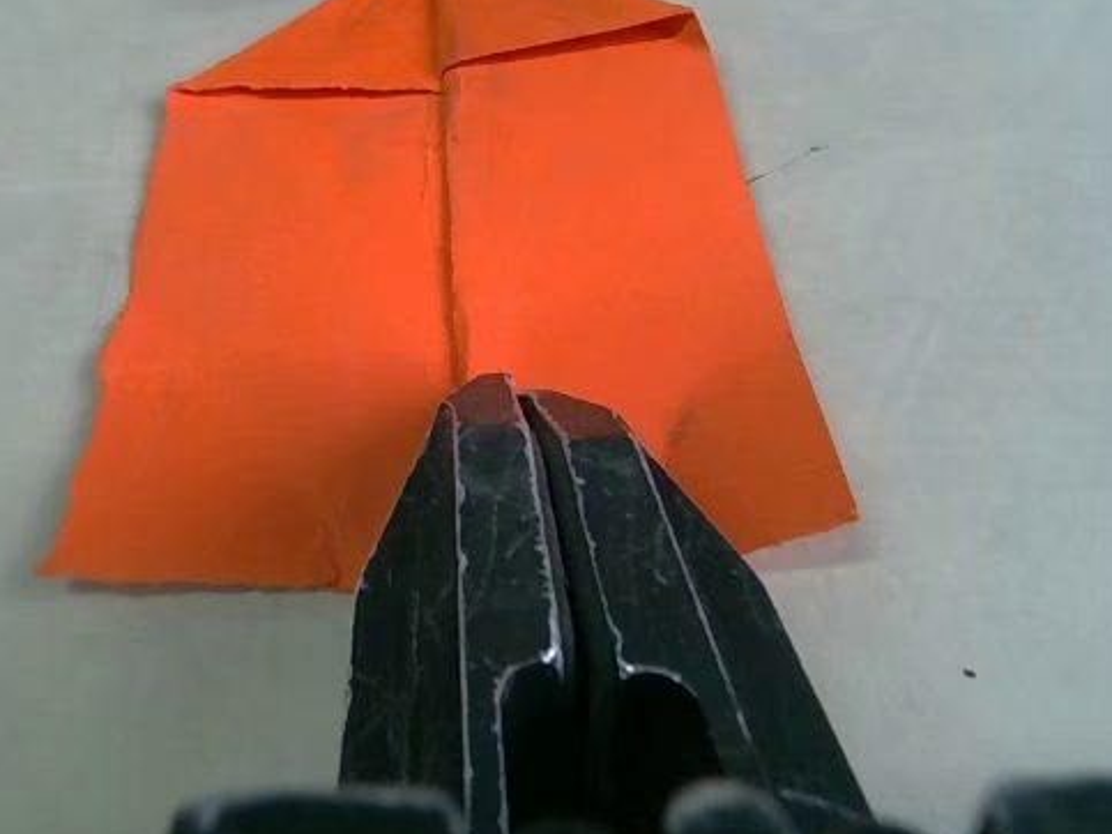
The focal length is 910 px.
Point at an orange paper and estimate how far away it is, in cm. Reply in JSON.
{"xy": [468, 173], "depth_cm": 12.4}
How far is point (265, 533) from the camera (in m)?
0.100
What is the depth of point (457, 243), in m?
0.119
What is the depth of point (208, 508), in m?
0.101
